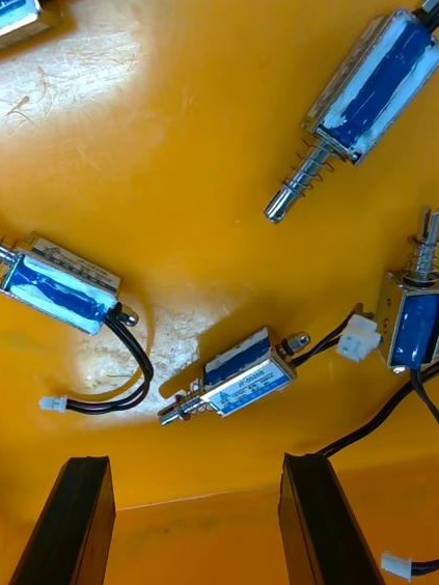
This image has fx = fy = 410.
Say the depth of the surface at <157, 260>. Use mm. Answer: Approximately 124 millimeters.
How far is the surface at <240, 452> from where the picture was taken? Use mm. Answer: I'd estimate 169 millimeters.
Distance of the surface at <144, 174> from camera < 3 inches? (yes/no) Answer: No.
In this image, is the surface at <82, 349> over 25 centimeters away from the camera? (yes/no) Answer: No.
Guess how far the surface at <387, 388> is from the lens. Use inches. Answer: 6.1 inches.
